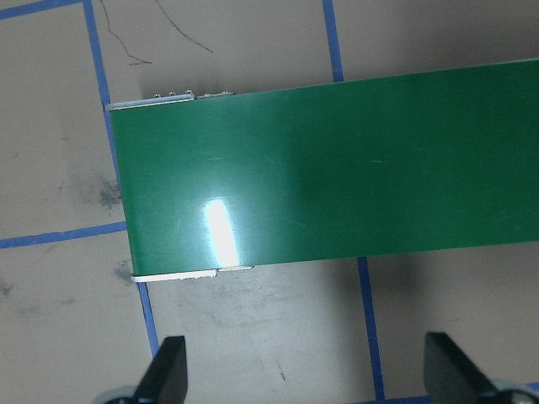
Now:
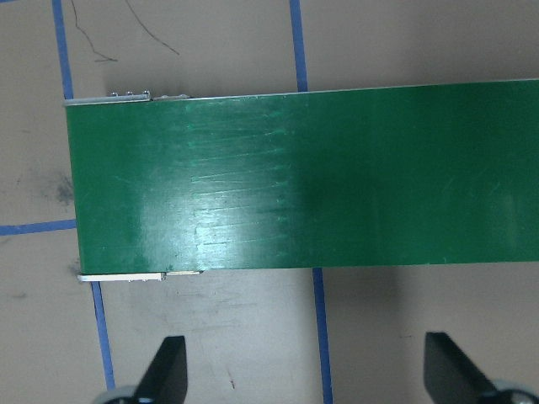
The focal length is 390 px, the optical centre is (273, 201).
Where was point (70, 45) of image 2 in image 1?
[104, 50]
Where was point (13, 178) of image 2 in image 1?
[55, 186]
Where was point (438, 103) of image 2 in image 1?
[482, 84]
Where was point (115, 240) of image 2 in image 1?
[166, 240]
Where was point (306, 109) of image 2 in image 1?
[350, 99]
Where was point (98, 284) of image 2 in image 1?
[145, 284]
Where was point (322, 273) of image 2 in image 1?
[367, 261]
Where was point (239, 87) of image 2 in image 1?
[274, 81]
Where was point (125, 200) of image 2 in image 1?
[174, 200]
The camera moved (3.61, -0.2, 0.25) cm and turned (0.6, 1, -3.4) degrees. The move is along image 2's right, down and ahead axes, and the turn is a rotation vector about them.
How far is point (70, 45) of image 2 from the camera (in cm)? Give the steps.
Same point in image 1: (104, 50)
Lens distortion: small
Without the rotation = (104, 50) rotated by (-0.6, -1, 3.4) degrees = (106, 44)
Shift in x = 106 - 70 = 36 px
Pixels from centre = 106 - 273 = -167 px
Depth = (focal length × move right - pixels from centre × move ahead) / shift = (390 × 3.61 - (-167) × 0.25) / 36 = (1407.9 - (-41.75)) / 36 = 1449.65 / 36 = 40.3 cm
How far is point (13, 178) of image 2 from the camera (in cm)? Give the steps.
Same point in image 1: (55, 186)
Lens distortion: small
Without the rotation = (55, 186) rotated by (-0.6, -1, 3.4) degrees = (47, 177)
Shift in x = 47 - 13 = 34 px
Pixels from centre = 47 - 273 = -226 px
Depth = (focal length × move right - pixels from centre × move ahead) / shift = (390 × 3.61 - (-226) × 0.25) / 34 = (1407.9 - (-56.5)) / 34 = 1464.4 / 34 = 43.1 cm
